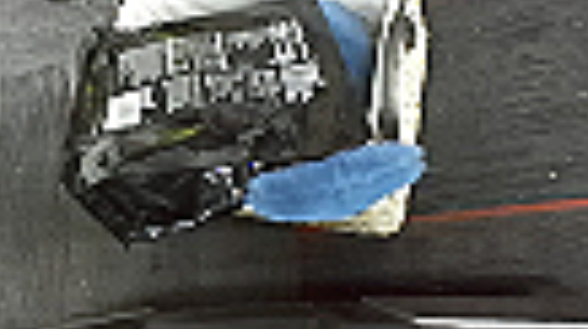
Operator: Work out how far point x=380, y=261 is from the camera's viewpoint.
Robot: 595 mm
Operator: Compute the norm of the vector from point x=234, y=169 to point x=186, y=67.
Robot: 137 mm
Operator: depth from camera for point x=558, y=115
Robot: 567 mm
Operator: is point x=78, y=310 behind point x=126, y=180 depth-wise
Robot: Yes
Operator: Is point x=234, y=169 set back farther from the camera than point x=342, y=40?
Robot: No
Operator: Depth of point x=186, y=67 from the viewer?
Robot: 491 mm
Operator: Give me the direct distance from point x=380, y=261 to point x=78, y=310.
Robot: 487 mm
